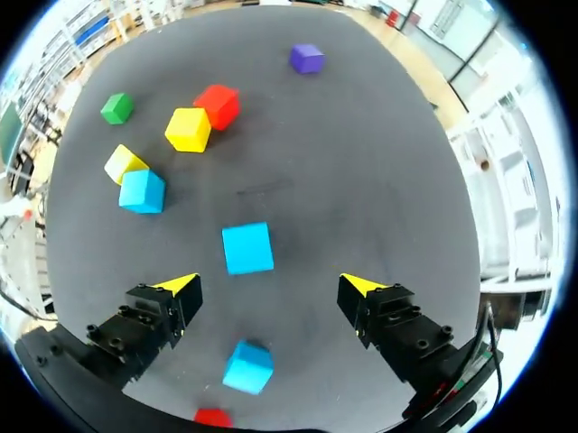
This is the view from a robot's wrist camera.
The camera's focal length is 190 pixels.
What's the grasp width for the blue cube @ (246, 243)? 0.029 m
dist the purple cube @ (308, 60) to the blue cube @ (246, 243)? 0.214 m
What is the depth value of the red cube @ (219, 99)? 0.143 m
